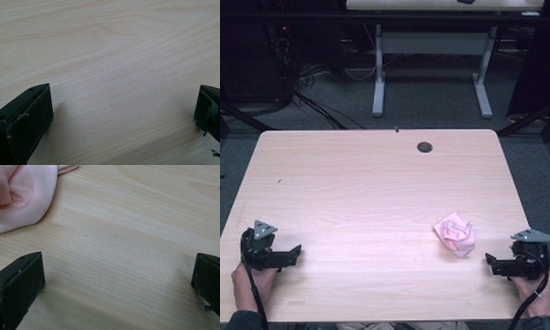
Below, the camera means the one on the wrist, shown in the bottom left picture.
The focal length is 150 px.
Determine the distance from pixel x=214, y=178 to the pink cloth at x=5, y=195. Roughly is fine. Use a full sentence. Between pixel x=214, y=178 and the pink cloth at x=5, y=195, the distance is 0.18 m.
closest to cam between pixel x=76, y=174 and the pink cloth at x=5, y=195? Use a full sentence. In the depth comparison of pixel x=76, y=174 and the pink cloth at x=5, y=195, the closer one is the pink cloth at x=5, y=195.
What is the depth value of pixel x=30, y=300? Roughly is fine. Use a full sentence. Pixel x=30, y=300 has a depth from the camera of 0.07 m.
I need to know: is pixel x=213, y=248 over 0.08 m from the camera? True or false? True
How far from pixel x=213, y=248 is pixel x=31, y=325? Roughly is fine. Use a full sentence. Pixel x=31, y=325 and pixel x=213, y=248 are 0.13 m apart.
